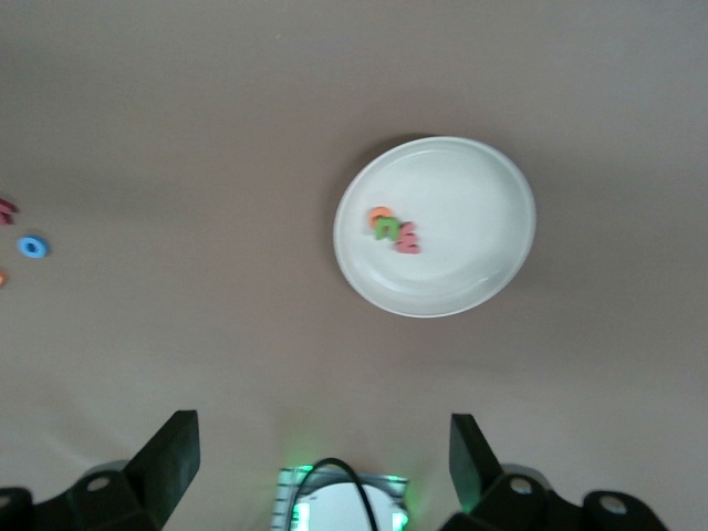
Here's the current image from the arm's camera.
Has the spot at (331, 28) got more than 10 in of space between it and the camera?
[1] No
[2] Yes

2

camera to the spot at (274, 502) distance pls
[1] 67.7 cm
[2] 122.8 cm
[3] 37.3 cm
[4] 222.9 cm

1

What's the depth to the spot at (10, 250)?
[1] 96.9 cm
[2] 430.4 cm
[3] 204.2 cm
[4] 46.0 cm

4

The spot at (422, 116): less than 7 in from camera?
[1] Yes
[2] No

2

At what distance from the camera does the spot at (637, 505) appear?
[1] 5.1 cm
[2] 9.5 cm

2

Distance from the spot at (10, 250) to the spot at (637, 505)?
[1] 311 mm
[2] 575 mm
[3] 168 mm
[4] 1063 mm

2

